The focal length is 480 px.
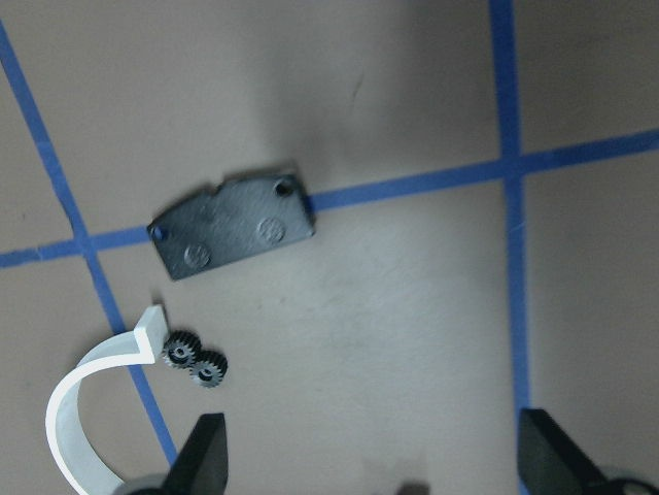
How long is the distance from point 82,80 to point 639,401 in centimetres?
36.1

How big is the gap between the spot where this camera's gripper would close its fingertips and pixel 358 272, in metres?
0.118

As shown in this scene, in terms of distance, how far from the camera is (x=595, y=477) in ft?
0.361

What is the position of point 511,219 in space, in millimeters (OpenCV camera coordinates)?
(93, -16, 250)

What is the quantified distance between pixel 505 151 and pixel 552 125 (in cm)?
2.4

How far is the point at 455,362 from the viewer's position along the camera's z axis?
0.941 ft

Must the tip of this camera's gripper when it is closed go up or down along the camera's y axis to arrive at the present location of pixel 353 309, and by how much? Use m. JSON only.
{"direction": "up", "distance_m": 0.022}

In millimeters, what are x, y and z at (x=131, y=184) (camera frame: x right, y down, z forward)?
(-111, -36, 263)

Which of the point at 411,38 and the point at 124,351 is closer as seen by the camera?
the point at 411,38

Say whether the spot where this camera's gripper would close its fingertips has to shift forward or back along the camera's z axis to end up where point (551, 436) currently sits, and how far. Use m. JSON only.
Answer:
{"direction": "back", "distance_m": 0.035}

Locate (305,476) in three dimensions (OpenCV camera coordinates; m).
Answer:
(-0.019, 0.160, 0.335)

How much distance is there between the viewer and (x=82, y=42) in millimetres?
236

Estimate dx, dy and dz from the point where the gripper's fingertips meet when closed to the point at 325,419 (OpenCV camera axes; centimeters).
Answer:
(-1.7, 5.4, 15.3)

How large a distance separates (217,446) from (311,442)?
0.203 metres

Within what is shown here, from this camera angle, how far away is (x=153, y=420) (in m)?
0.328

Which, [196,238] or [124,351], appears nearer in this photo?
[196,238]

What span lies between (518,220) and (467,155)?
0.045 m

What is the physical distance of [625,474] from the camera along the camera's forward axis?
307 millimetres

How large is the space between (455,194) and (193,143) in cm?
14.0

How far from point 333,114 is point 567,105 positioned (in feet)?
0.366

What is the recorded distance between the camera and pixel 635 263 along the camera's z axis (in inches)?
9.94

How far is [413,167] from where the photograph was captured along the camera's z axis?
9.61 inches

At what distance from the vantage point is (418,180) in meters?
0.247

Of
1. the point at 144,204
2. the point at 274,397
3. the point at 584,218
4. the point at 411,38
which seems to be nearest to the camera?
the point at 411,38

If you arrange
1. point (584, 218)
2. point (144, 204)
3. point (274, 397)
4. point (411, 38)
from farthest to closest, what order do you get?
point (274, 397)
point (144, 204)
point (584, 218)
point (411, 38)

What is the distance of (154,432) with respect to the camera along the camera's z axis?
33.3cm

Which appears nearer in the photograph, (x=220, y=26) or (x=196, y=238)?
(x=220, y=26)
